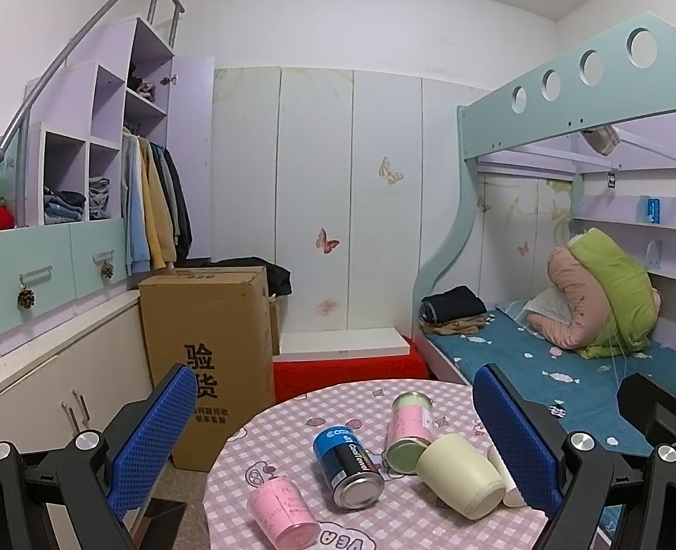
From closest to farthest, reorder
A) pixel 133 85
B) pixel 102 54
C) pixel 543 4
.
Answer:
pixel 102 54
pixel 133 85
pixel 543 4

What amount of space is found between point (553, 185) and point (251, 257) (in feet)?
6.279

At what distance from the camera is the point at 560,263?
1.555 metres

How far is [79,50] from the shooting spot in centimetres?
101.8

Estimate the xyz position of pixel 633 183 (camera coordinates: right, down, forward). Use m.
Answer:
(1.685, -0.506, 1.433)

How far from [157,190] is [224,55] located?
959mm

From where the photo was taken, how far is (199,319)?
114.2cm

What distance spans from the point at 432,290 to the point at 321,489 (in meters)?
1.666

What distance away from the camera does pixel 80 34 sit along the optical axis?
732 millimetres

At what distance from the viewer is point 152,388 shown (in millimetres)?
1181

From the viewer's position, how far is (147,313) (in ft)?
3.681

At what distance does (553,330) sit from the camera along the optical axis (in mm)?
1495

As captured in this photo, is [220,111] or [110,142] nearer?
[110,142]

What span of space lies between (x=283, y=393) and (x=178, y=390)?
61.10 inches

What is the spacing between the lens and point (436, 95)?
179.4cm

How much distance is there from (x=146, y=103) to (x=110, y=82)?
0.961 feet

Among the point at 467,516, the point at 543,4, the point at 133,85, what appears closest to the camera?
the point at 467,516

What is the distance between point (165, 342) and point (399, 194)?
1.374 m

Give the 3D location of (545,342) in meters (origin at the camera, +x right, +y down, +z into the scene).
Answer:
(1.034, 0.341, 1.529)

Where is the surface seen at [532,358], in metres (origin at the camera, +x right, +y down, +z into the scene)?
(0.860, 0.373, 1.367)

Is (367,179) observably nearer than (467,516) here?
No

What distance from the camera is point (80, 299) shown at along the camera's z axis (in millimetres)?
903

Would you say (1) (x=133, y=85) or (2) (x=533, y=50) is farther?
(2) (x=533, y=50)
